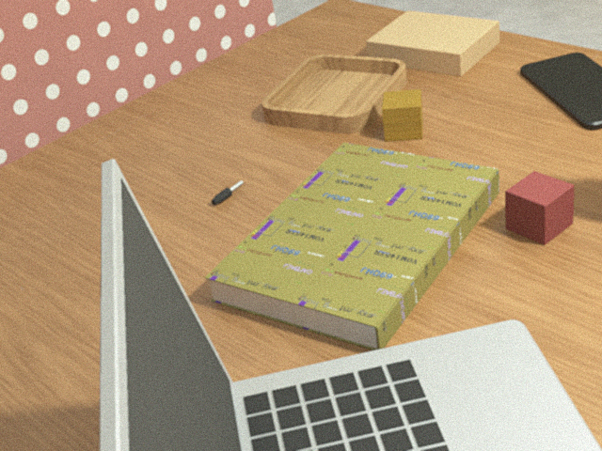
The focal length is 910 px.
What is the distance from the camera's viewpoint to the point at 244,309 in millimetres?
680

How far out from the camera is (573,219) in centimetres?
71.1

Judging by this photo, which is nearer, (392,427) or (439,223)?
(392,427)

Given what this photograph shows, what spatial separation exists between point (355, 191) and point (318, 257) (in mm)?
93

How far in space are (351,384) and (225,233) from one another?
0.232 meters

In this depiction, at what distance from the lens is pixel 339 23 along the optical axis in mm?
1124

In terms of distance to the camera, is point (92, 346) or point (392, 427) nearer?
point (392, 427)

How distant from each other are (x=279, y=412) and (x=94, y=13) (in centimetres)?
70.3

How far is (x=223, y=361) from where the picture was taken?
636mm

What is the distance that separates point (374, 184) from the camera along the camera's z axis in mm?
758

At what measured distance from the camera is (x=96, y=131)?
3.182 ft

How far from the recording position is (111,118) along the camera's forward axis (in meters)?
0.990

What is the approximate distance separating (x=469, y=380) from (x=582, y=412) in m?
0.069

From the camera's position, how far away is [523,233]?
707 mm

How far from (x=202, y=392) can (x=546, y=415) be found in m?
0.204

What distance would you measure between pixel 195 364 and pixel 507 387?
0.645ft

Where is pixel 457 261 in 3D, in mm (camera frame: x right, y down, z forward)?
(119, 27, 694)

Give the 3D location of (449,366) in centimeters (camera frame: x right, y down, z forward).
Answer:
(9.4, 9.0, 58.5)

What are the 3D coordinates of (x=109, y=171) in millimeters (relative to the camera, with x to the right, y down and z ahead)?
(-103, -29, 488)

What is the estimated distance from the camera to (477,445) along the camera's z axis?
52.9cm
